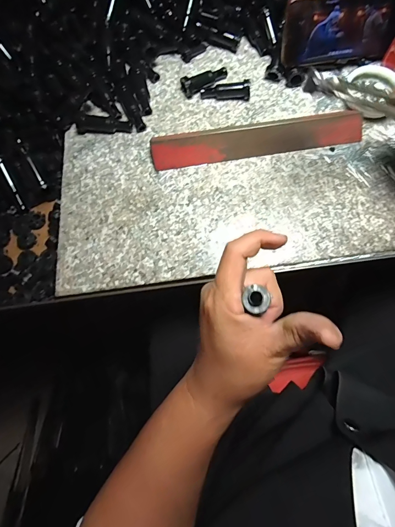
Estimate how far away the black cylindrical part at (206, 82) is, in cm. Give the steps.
Edge pixels: (182, 92), (226, 68)
Real size ≈ 6.6 cm
Apparent size = sqrt((226 - 182)^2 + (92 - 68)^2) = 50 px
Focal length ≈ 320 px
Depth = focal length * real size / apparent size = 320 * 6.6 / 50 = 42.2 cm
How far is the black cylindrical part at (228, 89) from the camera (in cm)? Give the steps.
Edge pixels: (200, 91), (250, 91)
Real size ≈ 6.5 cm
Apparent size = 250 - 200 = 50 px
Depth = focal length * real size / apparent size = 320 * 6.5 / 50 = 41.6 cm
